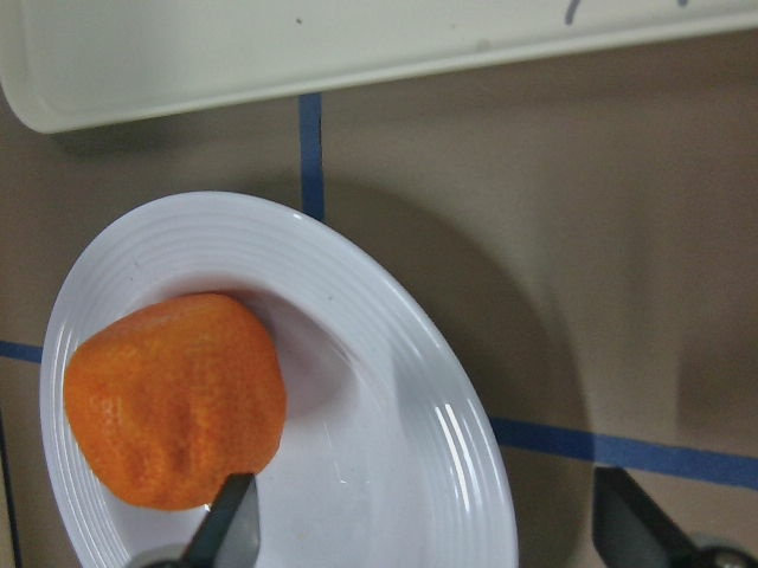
Depth-wise, along the approach, the orange seen at (174,397) lies in front of the fingers by 1.6 cm.
Depth-wise, along the approach, the plate seen at (385,476) lies in front of the fingers by 4.3 cm.
The plate seen at (385,476) is positioned to the gripper's left.
Horizontally, the orange seen at (174,397) is offset from the gripper to the left.
